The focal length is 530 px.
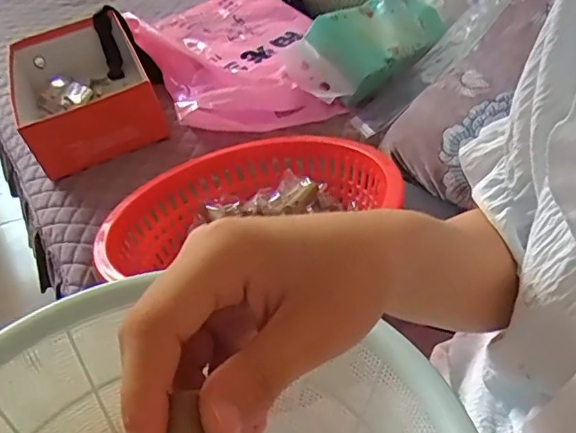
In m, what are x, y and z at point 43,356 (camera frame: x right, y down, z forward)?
(-0.167, 0.095, 0.364)

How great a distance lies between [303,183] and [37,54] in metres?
0.571

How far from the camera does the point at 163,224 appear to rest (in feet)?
2.199

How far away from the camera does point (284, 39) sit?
938mm

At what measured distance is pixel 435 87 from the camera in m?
0.728

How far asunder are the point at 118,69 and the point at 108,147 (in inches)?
10.12

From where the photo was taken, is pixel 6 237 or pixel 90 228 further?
pixel 6 237

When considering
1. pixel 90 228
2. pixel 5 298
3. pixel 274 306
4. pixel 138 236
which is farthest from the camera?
pixel 5 298

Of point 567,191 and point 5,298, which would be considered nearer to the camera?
point 567,191

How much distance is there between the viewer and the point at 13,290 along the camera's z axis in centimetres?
122.3

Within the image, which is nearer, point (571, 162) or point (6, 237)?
point (571, 162)

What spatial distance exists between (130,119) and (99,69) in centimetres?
33.7

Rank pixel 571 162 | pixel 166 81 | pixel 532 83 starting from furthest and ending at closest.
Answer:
pixel 166 81 > pixel 532 83 > pixel 571 162

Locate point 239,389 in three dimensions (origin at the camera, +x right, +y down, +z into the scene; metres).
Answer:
(-0.015, 0.052, 0.161)

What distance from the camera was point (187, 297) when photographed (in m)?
0.159

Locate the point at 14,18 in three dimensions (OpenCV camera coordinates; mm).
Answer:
(-641, -463, 1279)

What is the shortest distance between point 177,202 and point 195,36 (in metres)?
0.412

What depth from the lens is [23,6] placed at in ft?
4.120

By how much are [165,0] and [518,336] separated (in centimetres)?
114.9

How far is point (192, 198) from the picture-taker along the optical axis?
0.694 meters

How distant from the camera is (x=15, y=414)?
0.356 m

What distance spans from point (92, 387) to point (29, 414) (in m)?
0.043

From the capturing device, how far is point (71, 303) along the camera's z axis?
1.218 ft
